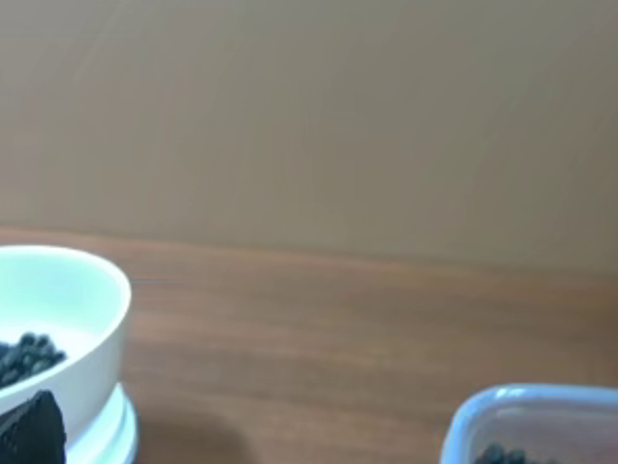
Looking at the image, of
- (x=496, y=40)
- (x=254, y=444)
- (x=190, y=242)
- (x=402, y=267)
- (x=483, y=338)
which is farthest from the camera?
(x=190, y=242)

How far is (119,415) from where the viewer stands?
39.6cm

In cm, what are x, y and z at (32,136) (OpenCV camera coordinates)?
(-27.2, -9.7, 70.4)

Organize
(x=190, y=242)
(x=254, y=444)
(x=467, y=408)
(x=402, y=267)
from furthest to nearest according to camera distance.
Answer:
(x=190, y=242), (x=402, y=267), (x=254, y=444), (x=467, y=408)

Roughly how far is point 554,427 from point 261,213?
0.395 meters

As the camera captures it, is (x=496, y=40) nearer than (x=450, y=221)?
Yes

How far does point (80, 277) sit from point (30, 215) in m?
0.352

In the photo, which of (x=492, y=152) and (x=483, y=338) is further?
(x=492, y=152)

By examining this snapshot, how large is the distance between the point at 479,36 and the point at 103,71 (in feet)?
1.160

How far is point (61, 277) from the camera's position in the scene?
43.2cm

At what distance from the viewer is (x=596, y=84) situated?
54.5 cm

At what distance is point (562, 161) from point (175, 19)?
14.63 inches

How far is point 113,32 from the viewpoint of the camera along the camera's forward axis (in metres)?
0.640

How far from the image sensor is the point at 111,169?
2.281 ft

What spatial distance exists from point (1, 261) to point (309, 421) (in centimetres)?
21.3

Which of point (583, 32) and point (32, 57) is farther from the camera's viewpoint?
point (32, 57)

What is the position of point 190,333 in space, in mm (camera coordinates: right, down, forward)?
(-89, 78, 540)

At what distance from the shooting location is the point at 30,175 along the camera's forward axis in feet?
2.369

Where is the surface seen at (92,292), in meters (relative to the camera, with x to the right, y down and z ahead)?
(-0.126, 0.035, 0.421)

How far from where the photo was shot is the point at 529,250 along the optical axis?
61.6 centimetres

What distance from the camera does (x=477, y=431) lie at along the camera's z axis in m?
0.326

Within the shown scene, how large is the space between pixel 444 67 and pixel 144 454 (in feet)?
1.245

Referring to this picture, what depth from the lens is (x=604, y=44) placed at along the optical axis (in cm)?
53.1
